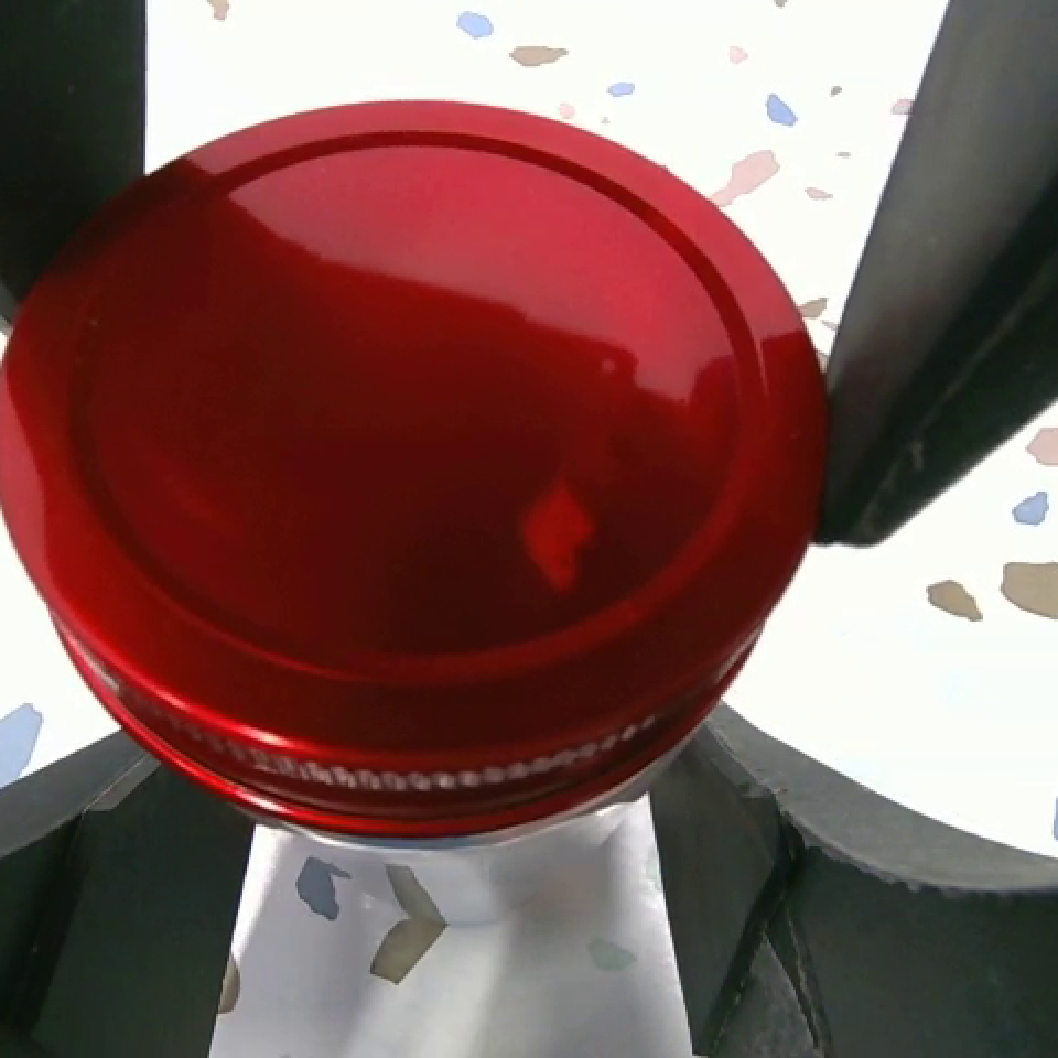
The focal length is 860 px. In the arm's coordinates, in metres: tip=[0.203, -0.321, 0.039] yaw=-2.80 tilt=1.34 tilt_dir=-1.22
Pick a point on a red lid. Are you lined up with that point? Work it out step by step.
Red lid: at (408, 413)
Spot straight below the gripper: (456, 677)
Offset right in the image ≈ 0.003 m
Offset up in the image ≈ -0.013 m, after correcting for the viewing angle (in raw pixels, the point is above the landing spot)
Image right, in the arm's axes = (cos(yaw), sin(yaw)) = (cos(-2.80), sin(-2.80)) = (-0.942, -0.335)
Image up, in the arm's axes = (-sin(yaw), cos(yaw)) = (0.335, -0.942)
Move = offset right * image right + offset up * image up = 0.003 * (-0.942, -0.335) + (-0.013) * (0.335, -0.942) = (-0.007, 0.011) m
Goal = tip + move = (0.203, -0.321) + (-0.007, 0.011) = (0.196, -0.310) m
Distance to move = sqrt((-0.007)^2 + 0.011^2) = 0.013 m
Lined up (within 0.02 m)? 0.013 < 0.02, so yes
